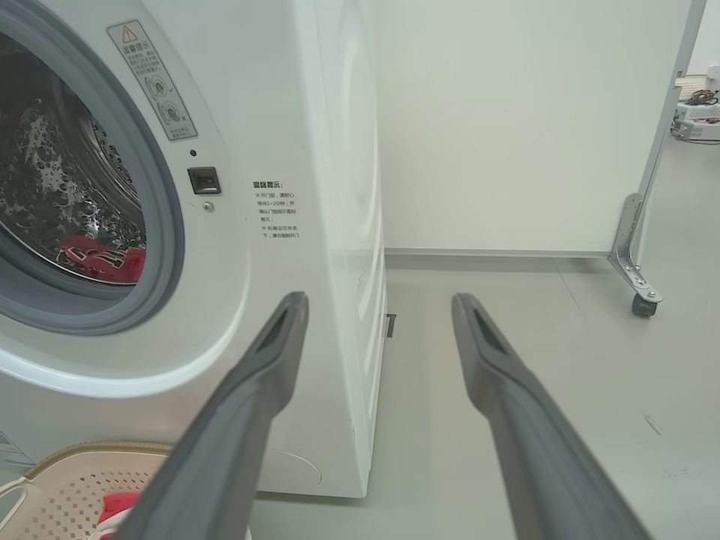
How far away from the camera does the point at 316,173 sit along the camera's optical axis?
252 millimetres

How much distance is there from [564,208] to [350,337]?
27.99 inches

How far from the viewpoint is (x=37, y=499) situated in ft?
1.369

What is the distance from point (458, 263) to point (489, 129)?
1.217ft

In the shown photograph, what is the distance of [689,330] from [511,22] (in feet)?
2.335

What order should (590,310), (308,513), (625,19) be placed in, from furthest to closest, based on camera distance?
1. (590,310)
2. (625,19)
3. (308,513)

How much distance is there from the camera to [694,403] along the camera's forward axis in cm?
58.8

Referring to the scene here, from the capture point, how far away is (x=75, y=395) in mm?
420

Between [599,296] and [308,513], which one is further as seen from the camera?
[599,296]

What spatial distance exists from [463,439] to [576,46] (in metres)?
0.728

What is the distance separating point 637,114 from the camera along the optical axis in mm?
713

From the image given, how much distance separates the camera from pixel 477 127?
2.526ft

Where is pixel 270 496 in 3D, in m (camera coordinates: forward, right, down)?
(0.511, -0.125, 0.315)

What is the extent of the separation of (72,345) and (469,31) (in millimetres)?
793

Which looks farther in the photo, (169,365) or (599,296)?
(599,296)

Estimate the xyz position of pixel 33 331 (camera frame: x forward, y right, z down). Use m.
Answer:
(0.401, -0.361, 0.068)

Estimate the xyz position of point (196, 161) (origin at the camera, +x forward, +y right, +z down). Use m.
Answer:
(0.271, -0.120, -0.080)

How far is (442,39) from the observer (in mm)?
690

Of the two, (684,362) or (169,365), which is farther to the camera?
(684,362)

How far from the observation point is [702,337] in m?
0.715

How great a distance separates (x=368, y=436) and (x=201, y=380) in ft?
0.796

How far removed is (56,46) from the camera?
236mm

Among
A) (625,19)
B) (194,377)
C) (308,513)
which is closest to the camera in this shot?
(194,377)
